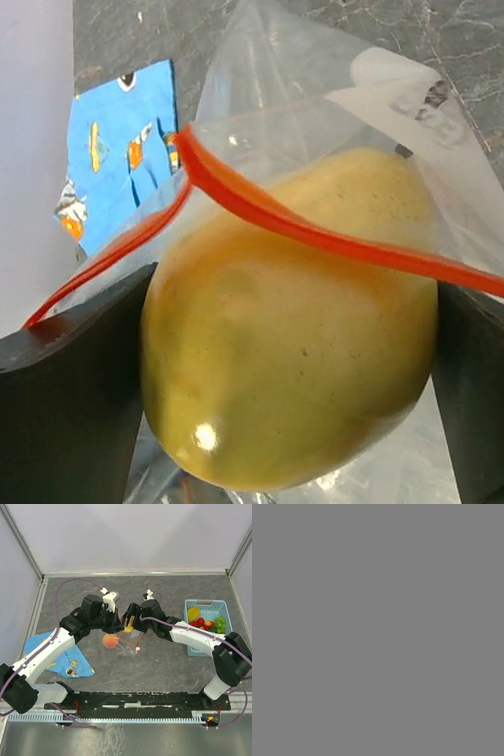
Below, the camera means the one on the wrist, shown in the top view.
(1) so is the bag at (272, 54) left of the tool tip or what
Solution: Yes
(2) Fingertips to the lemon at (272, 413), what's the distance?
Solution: Estimated at 6.1 centimeters.
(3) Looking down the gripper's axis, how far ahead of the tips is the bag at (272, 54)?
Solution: It's 20.6 centimeters.
